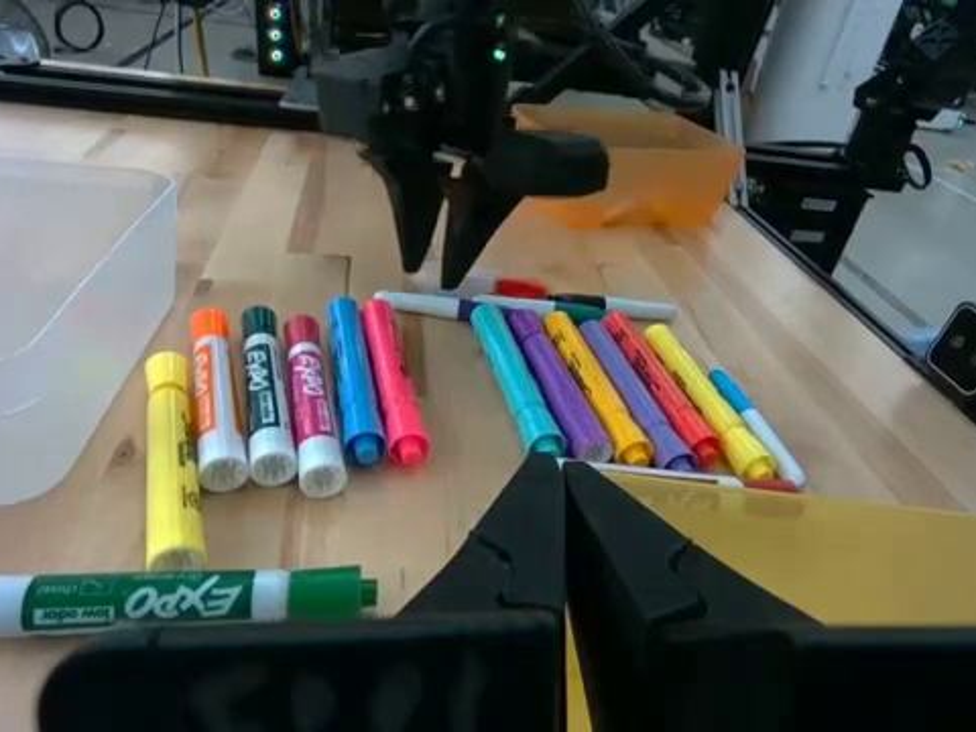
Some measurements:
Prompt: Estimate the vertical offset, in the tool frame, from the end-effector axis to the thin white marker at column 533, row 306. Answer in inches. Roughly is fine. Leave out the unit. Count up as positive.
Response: -2

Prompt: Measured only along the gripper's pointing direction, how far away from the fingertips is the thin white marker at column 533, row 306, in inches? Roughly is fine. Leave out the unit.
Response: 12

